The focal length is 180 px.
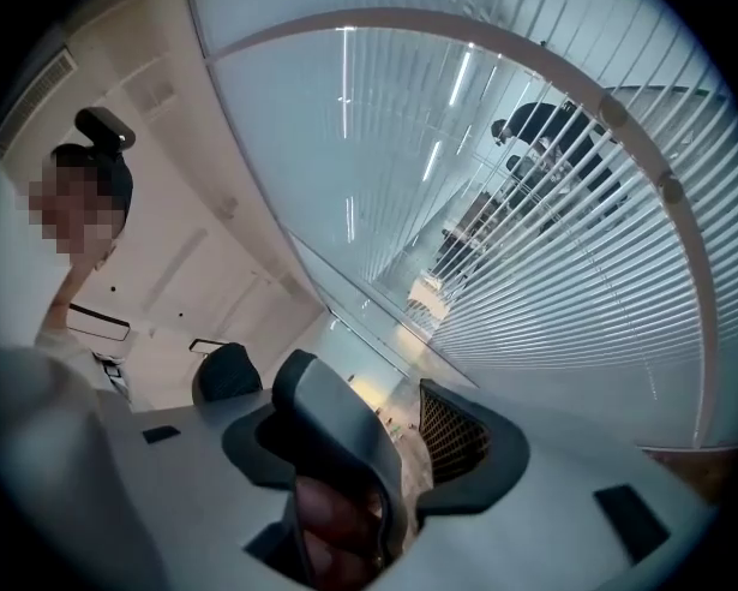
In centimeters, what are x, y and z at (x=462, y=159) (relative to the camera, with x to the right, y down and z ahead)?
(15.5, -22.6, 23.7)

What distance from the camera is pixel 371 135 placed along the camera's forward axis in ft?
0.996

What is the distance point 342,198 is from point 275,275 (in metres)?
3.425

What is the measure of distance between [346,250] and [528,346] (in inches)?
32.65

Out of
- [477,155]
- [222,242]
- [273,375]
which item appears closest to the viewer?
[477,155]

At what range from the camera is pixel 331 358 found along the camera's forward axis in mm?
3986

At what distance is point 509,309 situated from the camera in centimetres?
40.9

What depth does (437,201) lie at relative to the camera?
33.9 cm

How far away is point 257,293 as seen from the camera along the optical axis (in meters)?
3.298

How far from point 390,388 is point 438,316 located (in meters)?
3.764

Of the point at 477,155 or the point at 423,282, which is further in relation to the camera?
the point at 423,282

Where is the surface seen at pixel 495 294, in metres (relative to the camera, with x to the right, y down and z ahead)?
(0.326, -0.001, 0.414)

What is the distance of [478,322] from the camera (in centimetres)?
55.4

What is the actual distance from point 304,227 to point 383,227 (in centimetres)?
68.2

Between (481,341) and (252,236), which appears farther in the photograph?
(252,236)

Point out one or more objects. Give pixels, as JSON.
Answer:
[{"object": "blinds", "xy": [564, 264]}]

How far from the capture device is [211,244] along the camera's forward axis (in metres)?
1.858

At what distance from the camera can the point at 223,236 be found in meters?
1.946
